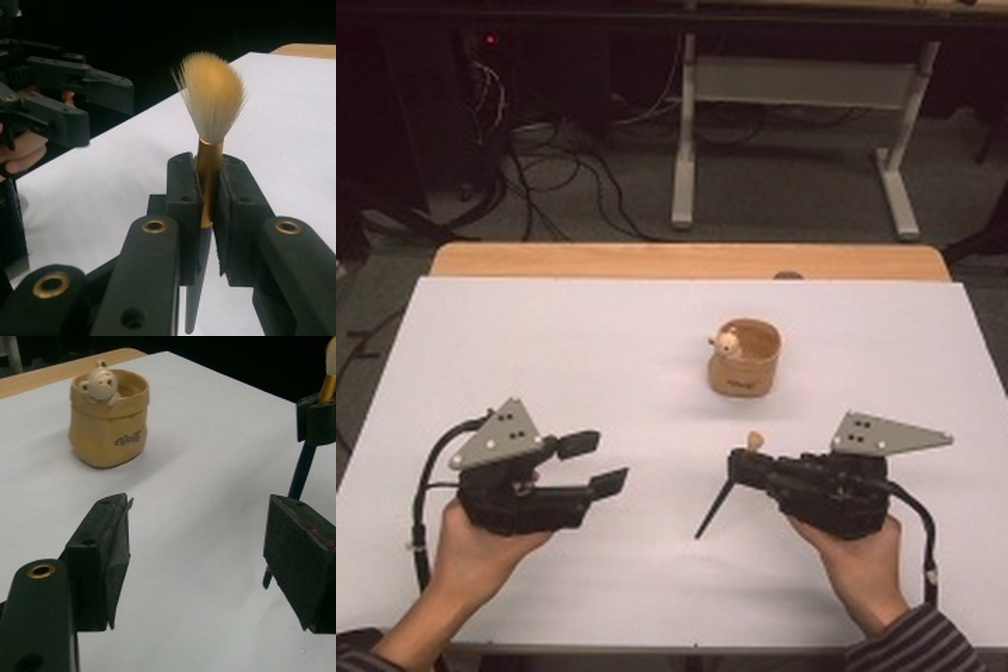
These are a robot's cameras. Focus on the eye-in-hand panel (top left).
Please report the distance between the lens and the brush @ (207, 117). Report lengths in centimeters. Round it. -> 9
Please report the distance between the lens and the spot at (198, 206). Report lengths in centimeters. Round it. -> 8
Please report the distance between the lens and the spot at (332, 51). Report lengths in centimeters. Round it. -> 53
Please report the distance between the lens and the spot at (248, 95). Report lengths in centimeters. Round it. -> 45
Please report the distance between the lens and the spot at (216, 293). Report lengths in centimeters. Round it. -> 21
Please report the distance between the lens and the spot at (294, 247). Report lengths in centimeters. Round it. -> 6
